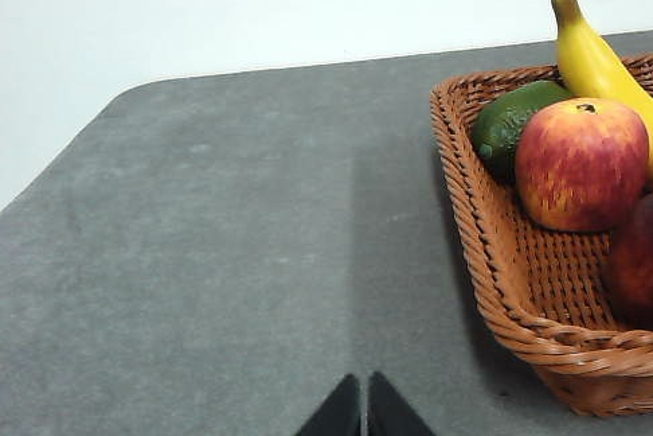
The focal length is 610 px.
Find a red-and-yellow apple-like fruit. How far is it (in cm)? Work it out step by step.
Pixel: (583, 150)
Edge pixels: (581, 98), (581, 230)
Size in the image = 230 - 98 = 132 px
Actual size: about 7.1 cm
Depth = focal length * actual size / size in the image = 610 * 7.1 / 132 = 32.8 cm
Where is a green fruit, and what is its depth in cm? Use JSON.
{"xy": [496, 132], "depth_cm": 37.6}
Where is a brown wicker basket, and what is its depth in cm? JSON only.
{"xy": [535, 276], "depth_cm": 31.9}
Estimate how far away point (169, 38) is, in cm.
68.6
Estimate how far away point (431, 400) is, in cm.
27.1
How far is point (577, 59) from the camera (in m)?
0.393
